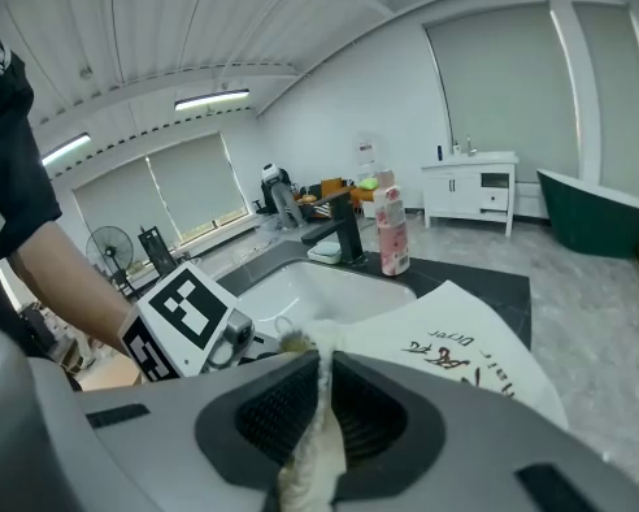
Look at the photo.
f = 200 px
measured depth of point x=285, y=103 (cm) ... 350
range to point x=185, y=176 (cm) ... 378
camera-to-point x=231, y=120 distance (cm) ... 397
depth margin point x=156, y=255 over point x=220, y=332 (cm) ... 274
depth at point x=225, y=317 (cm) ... 16
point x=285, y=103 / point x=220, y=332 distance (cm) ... 471
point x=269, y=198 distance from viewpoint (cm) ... 474
